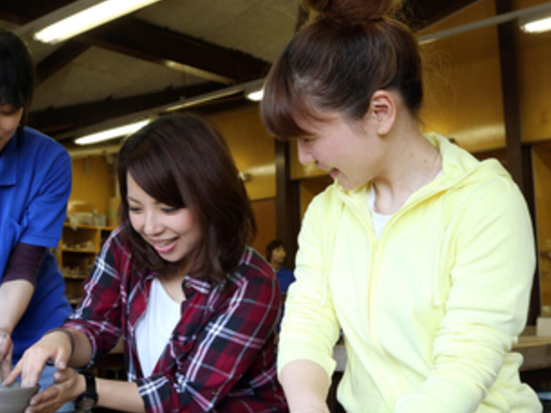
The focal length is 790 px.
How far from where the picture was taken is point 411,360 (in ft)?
4.29

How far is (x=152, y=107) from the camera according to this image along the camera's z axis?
955 cm

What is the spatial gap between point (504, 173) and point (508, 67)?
7302mm

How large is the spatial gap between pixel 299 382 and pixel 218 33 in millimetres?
7474

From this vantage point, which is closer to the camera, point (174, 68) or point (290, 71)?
point (290, 71)

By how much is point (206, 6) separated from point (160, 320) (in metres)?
6.35

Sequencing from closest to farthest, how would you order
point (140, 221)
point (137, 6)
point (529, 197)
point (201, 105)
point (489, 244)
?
point (489, 244), point (140, 221), point (137, 6), point (529, 197), point (201, 105)

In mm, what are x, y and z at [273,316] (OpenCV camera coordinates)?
(-8, 244, 1768)

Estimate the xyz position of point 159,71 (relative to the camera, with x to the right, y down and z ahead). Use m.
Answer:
(-1.38, -1.61, 9.36)

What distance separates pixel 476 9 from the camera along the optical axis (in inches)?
353

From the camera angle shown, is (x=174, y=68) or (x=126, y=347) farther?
(x=174, y=68)

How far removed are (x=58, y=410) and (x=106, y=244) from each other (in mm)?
449

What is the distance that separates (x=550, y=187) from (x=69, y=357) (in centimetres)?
767

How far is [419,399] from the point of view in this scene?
1090 millimetres

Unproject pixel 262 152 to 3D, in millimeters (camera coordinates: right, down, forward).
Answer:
(-185, -697, 10240)

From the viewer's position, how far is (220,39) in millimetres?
8545

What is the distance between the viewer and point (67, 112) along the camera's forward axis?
31.7ft

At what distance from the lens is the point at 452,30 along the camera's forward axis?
7176 mm

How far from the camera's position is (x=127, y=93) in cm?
961

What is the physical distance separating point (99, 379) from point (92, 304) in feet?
0.62

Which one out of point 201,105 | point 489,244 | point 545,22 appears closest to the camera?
point 489,244

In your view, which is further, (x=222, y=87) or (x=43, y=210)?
(x=222, y=87)

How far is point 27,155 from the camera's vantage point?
6.68 feet
